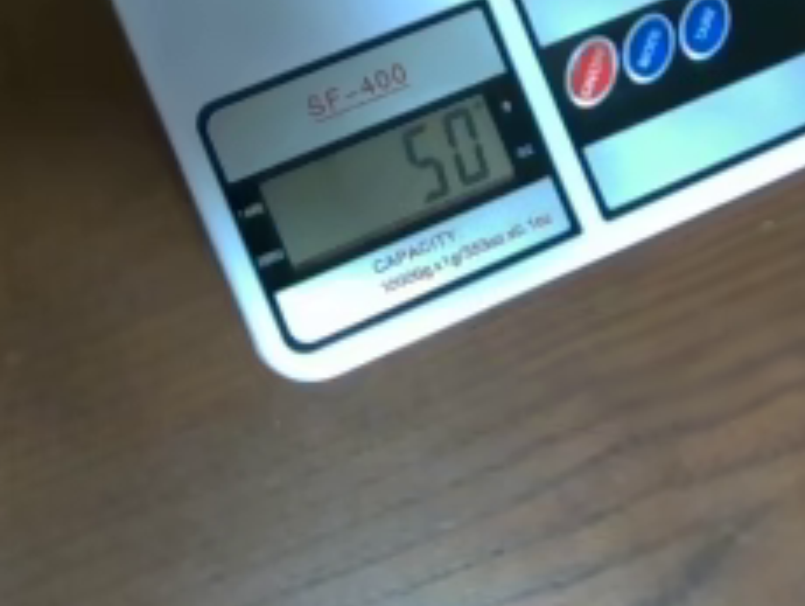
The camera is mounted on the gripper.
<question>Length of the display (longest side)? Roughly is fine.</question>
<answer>Maybe 2 in.</answer>
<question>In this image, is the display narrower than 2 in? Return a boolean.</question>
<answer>True</answer>
